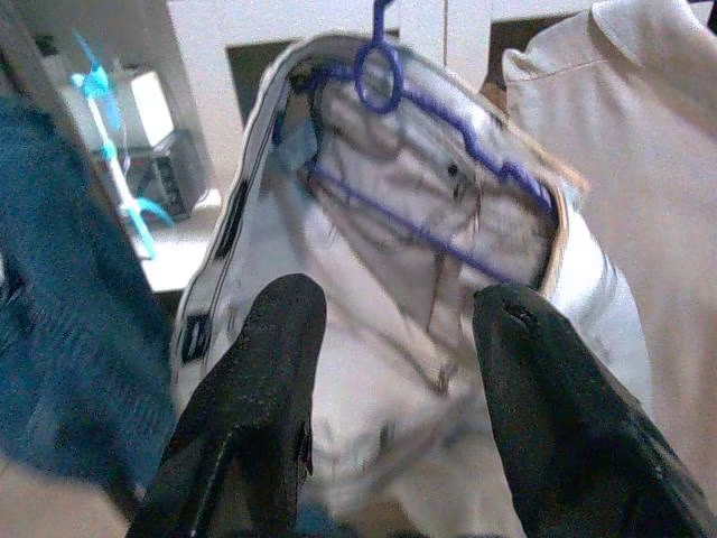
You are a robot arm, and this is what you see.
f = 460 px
Query: What's the z-distance of the spot at pixel 295,287 from the camera?
Result: 95 mm
Query: What distance is the spot at pixel 548,177 from the camera at?
Result: 213 mm
Query: Please report the distance between the lens and the spot at pixel 635,340.
Result: 209 mm
Query: Distance between the spot at pixel 278,155 and the spot at pixel 548,177 please
Result: 205 mm
Query: Taking the spot at pixel 558,263 as the closer one, how much farther is the spot at pixel 325,221?
Result: 189 mm
Query: Depth-wise, the spot at pixel 495,369 or the spot at pixel 278,155: which comes first?
Result: the spot at pixel 495,369
Query: how far is it the spot at pixel 635,340 to the spot at pixel 558,263
Result: 61 mm
